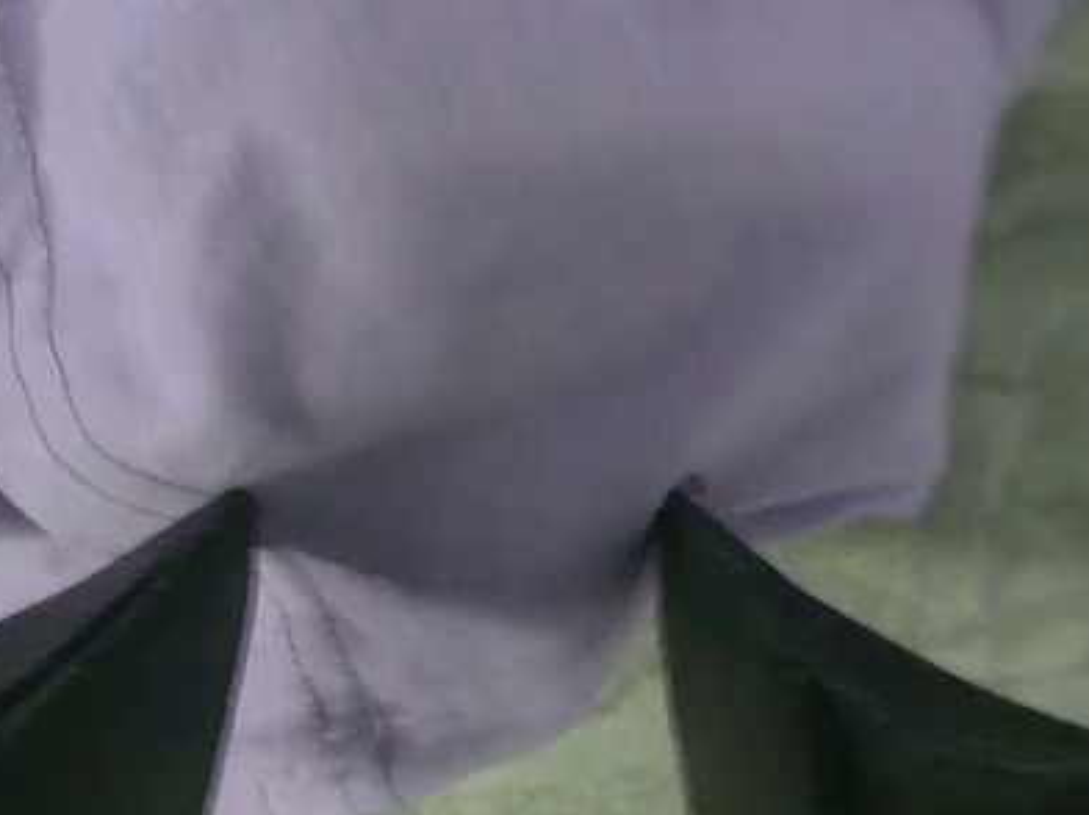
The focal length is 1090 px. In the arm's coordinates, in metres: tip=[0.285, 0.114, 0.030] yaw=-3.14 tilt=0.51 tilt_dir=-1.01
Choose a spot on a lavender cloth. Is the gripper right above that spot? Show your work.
Lavender cloth: at (447, 139)
Going straight down, the gripper lands at: (451, 526)
Offset right in the image ≈ 0.003 m
Offset up in the image ≈ 0.054 m
Image right, in the arm's axes = (cos(yaw), sin(yaw)) = (cos(-3.14), sin(-3.14)) = (-1.000, -0.002)
Image up, in the arm's axes = (-sin(yaw), cos(yaw)) = (0.002, -1.000)
Move = offset right · image right + offset up · image up = 0.003 · (-1.000, -0.002) + 0.054 · (0.002, -1.000) = (-0.003, -0.054) m
New position = tip + move = (0.285, 0.114) + (-0.003, -0.054) = (0.282, 0.060) m
Distance to move = √((-0.003)² + (-0.054)²) = 0.054 m
Lined up (within 0.02 m)? 0.054 ≥ 0.02, so no
